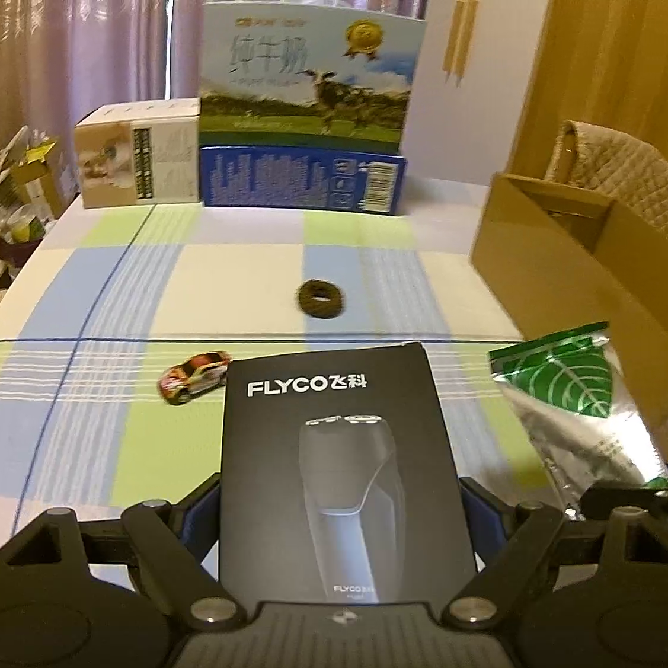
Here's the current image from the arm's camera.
In a left-to-right scan of the image, is the toy car met after or before the midpoint?

before

Where would you grab the toy car, its right or left side, to pull it in toward the middle of the image?

right

For the sentence 'the blue box near 285,178 is ___ than the toy car', which word would give a wrong statement, smaller or bigger?

smaller

